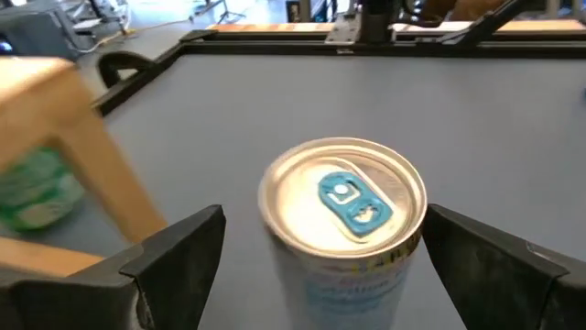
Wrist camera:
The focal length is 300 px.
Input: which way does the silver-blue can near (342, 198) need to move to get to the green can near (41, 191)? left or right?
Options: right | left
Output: left
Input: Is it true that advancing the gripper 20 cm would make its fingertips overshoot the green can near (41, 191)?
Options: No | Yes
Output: Yes
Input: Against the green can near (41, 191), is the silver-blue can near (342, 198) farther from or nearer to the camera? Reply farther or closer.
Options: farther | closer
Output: closer
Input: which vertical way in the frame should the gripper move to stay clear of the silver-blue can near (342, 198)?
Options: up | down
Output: down
